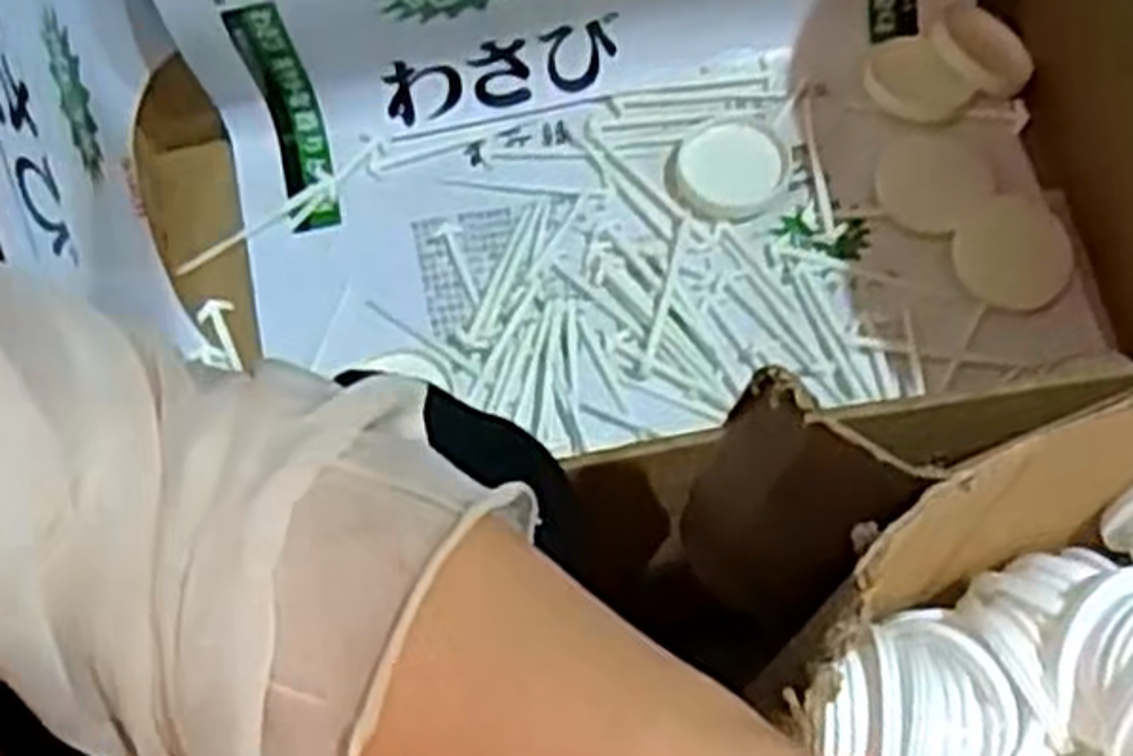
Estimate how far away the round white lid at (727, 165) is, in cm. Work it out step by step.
Opposite edges: (665, 172), (788, 172)
Actual span ≈ 9.0 cm
Span in pixels = 788 - 665 = 123 px
Focal length ≈ 1280 px
Depth = focal length × actual span / span in pixels = 1280 × 9.0 / 123 = 93.7 cm
